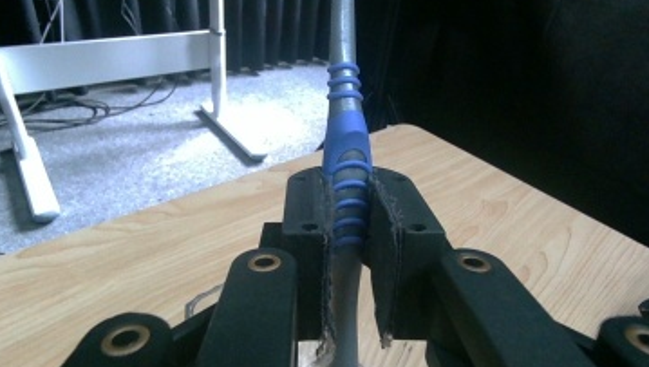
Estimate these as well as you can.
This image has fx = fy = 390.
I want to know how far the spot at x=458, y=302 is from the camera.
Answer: 2.6 in.
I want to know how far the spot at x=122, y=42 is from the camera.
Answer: 52.2 in.
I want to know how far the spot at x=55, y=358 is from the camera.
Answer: 9.1 in.
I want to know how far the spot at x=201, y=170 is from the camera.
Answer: 56.3 in.
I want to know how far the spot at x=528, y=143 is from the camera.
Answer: 49.0 in.
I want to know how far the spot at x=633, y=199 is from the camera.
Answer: 42.7 in.
